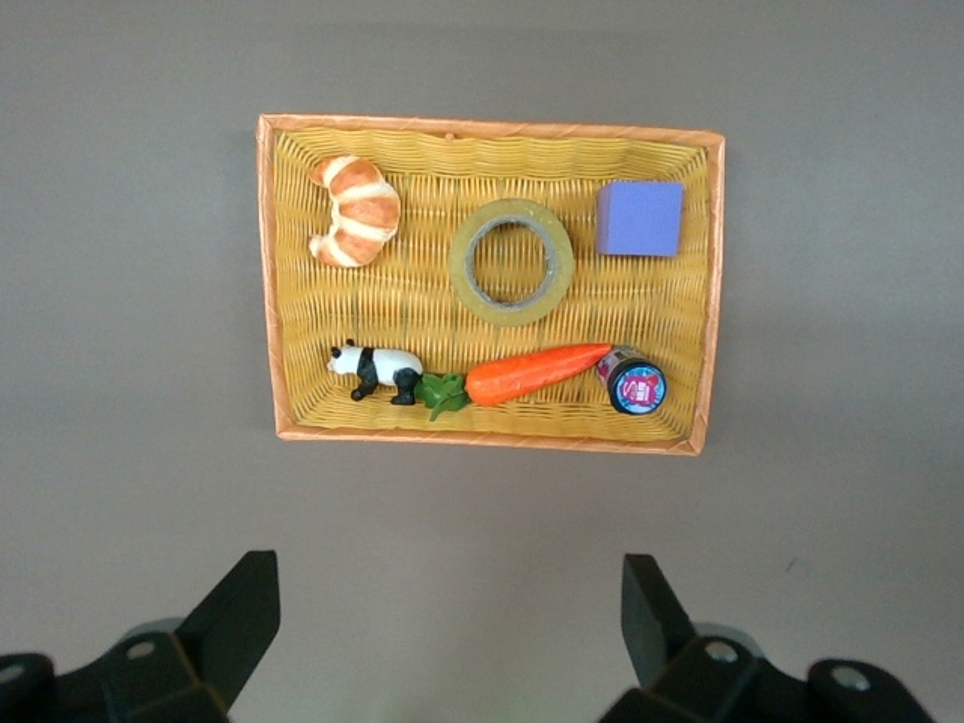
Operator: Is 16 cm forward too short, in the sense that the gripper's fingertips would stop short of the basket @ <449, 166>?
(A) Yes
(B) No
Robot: A
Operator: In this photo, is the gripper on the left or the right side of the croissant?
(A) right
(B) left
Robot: A
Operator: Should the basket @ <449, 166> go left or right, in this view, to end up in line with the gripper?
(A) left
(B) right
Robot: B
